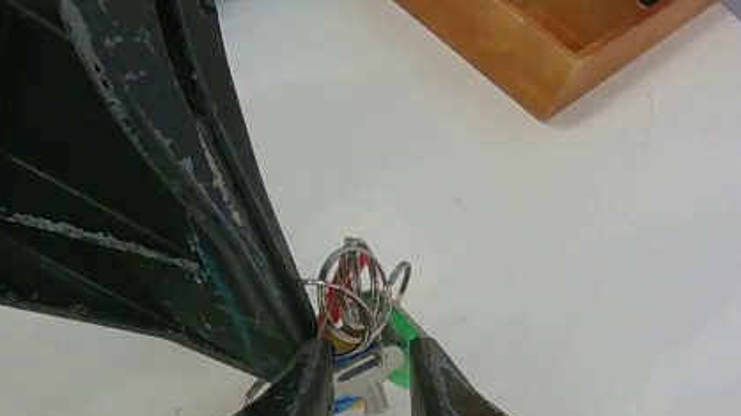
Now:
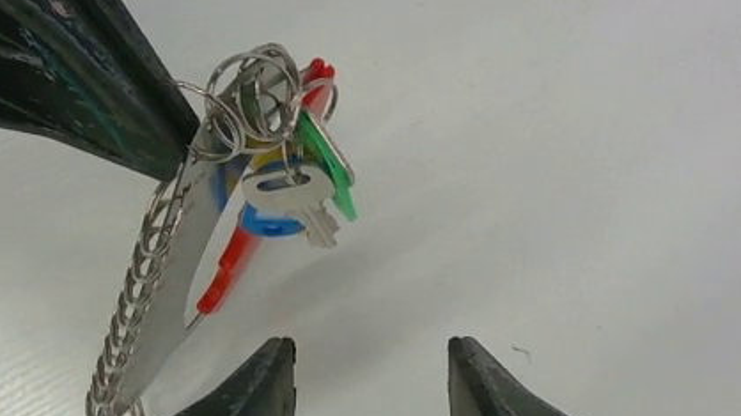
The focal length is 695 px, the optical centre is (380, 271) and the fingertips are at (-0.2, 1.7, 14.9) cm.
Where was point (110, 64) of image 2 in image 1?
[266, 269]
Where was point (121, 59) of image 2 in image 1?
[272, 264]
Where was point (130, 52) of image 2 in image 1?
[278, 257]
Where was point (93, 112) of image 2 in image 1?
[231, 316]
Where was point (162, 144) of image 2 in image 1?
[294, 349]
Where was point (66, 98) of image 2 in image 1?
[207, 301]
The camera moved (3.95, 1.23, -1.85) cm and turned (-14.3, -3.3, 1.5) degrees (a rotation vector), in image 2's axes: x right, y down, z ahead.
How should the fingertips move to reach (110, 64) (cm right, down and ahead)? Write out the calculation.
Match in image 1: (266, 269)
Lens distortion: small
Without the rotation = (266, 269) rotated by (14.3, 3.3, -1.5) degrees = (302, 95)
Parallax in x = 302 - 110 = 192 px
Pixels from centre = 302 - 380 = -78 px
Depth = (focal length * move right - pixels from centre * move ahead) / parallax = (695 * 3.95 - (-78) * (-1.85)) / 192 = (2745.25 - 144.3) / 192 = 2600.95 / 192 = 13.5 cm
Right of the camera = (x - centre x) * depth / focal length = (110 - 380) * 13.5 / 695 = -5.2 cm
Down from the camera = (y - centre y) * depth / focal length = (64 - 271) * 13.5 / 695 = -4.0 cm
Offset = (right, down, depth) - fingertips = (-5.2, -4.0, 13.5) - (-0.2, 1.7, 14.9) = (-5.0, -5.7, -1.4) cm
If I closed now, would that point be between the fingertips? no
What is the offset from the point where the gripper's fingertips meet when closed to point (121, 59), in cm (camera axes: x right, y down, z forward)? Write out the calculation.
Match in image 1: (272, 264)
Lens distortion: small
Without the rotation = (272, 264) rotated by (14.3, 3.3, -1.5) degrees = (307, 90)
Parallax in x = 307 - 121 = 186 px
Pixels from centre = 307 - 380 = -73 px
Depth = (focal length * move right - pixels from centre * move ahead) / parallax = (695 * 3.95 - (-73) * (-1.85)) / 186 = (2745.25 - 135.05) / 186 = 2610.2 / 186 = 14.0 cm
Right of the camera = (x - centre x) * depth / focal length = (121 - 380) * 14.0 / 695 = -5.2 cm
Down from the camera = (y - centre y) * depth / focal length = (59 - 271) * 14.0 / 695 = -4.3 cm
Offset = (right, down, depth) - fingertips = (-5.2, -4.3, 14.0) - (-0.2, 1.7, 14.9) = (-5.0, -6.0, -0.9) cm
If I closed now, would that point be between the fingertips? no
